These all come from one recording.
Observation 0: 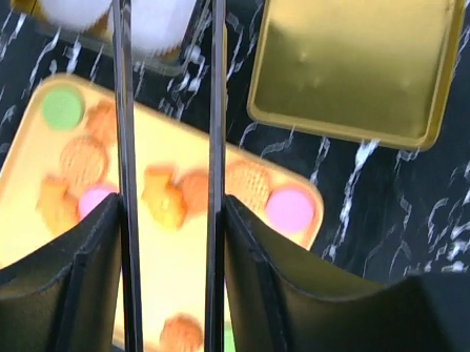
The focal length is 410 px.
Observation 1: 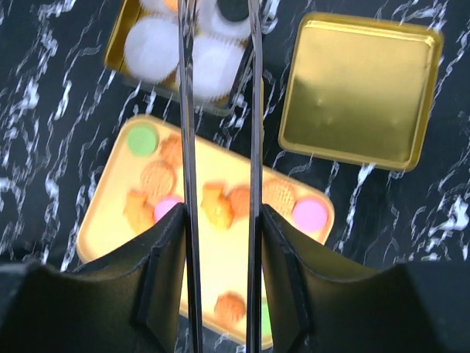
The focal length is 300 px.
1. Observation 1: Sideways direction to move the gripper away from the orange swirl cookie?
right
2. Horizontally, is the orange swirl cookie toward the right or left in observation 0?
left
